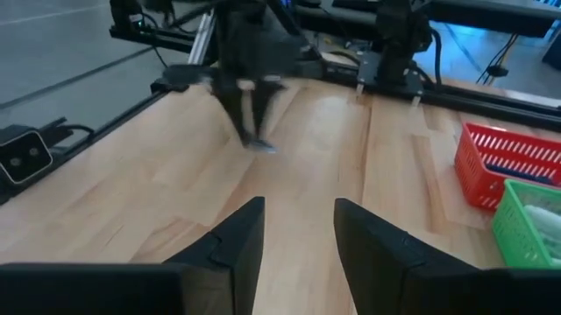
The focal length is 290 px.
Q: camera to point (31,28) distance pls
[centimetres] No need to be exact.
A: 280
Q: I'd like to know the distance between point (353,90) and point (506,136). [centimetres] No need to be exact.
A: 26
Q: I need the depth offset of point (424,25) relative to point (506,136), please. [centimetres] No need to be exact.
A: 11
Q: Point (429,212) is how far from the camera? [centimetres] No need to be exact.
A: 32
